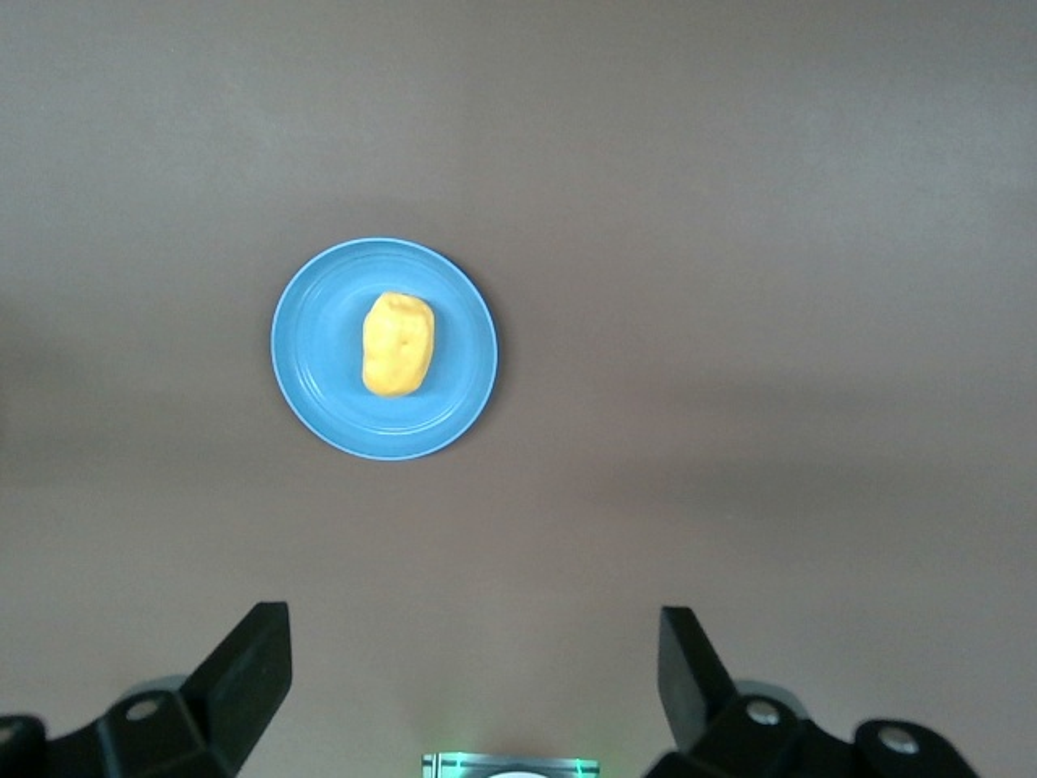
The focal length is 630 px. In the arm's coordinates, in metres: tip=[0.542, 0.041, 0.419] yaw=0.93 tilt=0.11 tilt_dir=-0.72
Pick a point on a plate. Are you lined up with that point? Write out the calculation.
Plate: at (462, 349)
Spot straight below the gripper: (509, 354)
Error right in the image ≈ -0.043 m
Error up in the image ≈ 0.007 m
Image right, in the arm's axes = (cos(yaw), sin(yaw)) = (cos(0.93), sin(0.93)) = (0.598, 0.802)
Image up, in the arm's axes = (-sin(yaw), cos(yaw)) = (-0.802, 0.598)
Move = error right × image right + error up × image up = -0.043 × (0.598, 0.802) + 0.007 × (-0.802, 0.598) = (-0.031, -0.030) m
Target = tip + move = (0.542, 0.041) + (-0.031, -0.030) = (0.511, 0.011) m
Distance to move = √((-0.031)² + (-0.030)²) = 0.043 m
Lined up (within 0.02 m)? 0.043 ≥ 0.02, so no
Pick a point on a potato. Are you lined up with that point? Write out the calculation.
Potato: at (397, 342)
Spot straight below the gripper: (509, 354)
Error right in the image ≈ -0.091 m
Error up in the image ≈ 0.020 m
Image right, in the arm's axes = (cos(yaw), sin(yaw)) = (cos(0.93), sin(0.93)) = (0.598, 0.802)
Image up, in the arm's axes = (-sin(yaw), cos(yaw)) = (-0.802, 0.598)
Move = error right × image right + error up × image up = -0.091 × (0.598, 0.802) + 0.020 × (-0.802, 0.598) = (-0.070, -0.061) m
Target = tip + move = (0.542, 0.041) + (-0.070, -0.061) = (0.472, -0.020) m
Distance to move = √((-0.070)² + (-0.061)²) = 0.093 m
Lined up (within 0.02 m)? 0.093 ≥ 0.02, so no
